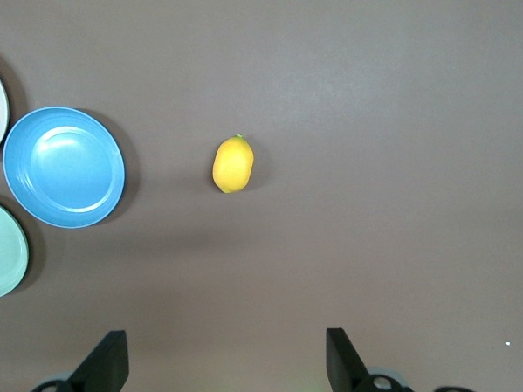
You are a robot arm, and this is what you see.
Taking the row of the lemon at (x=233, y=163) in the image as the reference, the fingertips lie below it.
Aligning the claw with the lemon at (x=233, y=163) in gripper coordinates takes 1.1 cm to the left and 9.0 cm up.
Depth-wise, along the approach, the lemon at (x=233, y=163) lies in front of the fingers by 35.3 cm.
